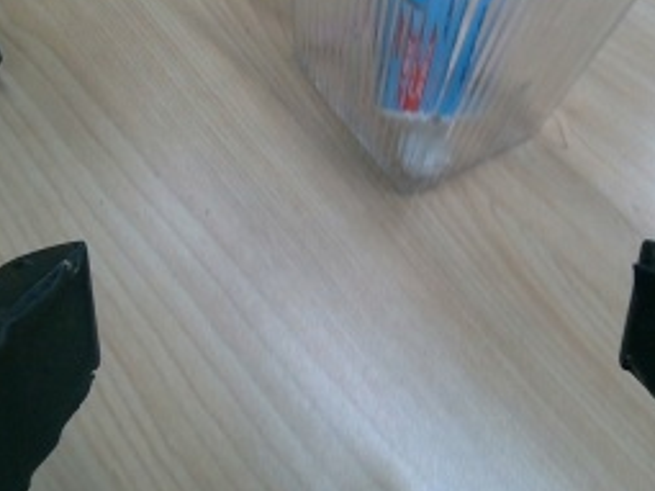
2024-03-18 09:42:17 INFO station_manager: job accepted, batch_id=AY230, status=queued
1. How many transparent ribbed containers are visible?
One
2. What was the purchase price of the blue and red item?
The photo cannot show its price.
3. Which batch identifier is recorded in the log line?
The recorded batch identifier is AY230.
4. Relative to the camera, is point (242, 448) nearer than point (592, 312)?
Yes
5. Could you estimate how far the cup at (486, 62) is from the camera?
7.1in
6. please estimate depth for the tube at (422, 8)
6.9in
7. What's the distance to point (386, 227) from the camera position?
9.0in
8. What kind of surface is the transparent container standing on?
A light wood-grain surface
